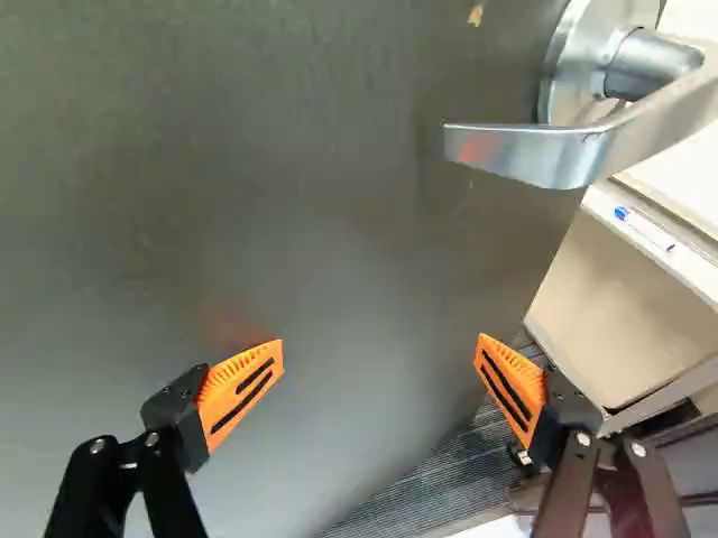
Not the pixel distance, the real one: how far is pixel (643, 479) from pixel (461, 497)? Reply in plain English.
Roughly 92.1 centimetres.

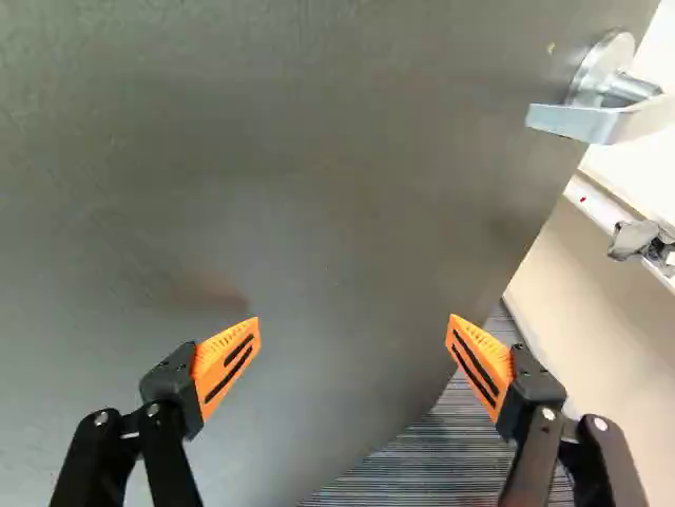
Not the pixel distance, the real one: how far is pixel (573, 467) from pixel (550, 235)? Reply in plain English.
Roughly 123.9 centimetres.

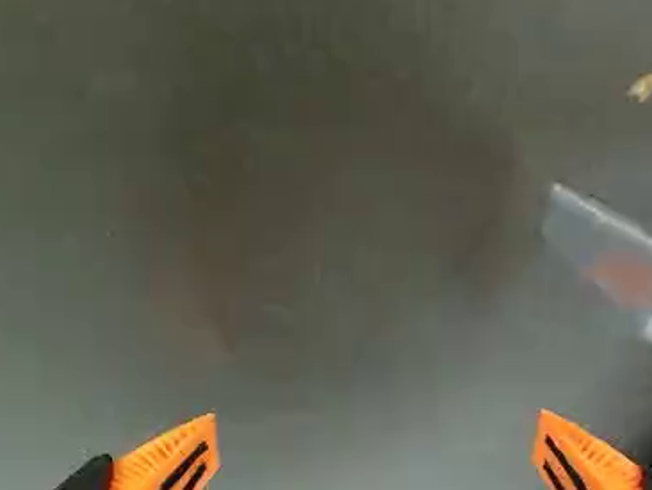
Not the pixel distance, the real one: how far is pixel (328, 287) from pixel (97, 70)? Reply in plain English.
Roughly 8.8 centimetres.

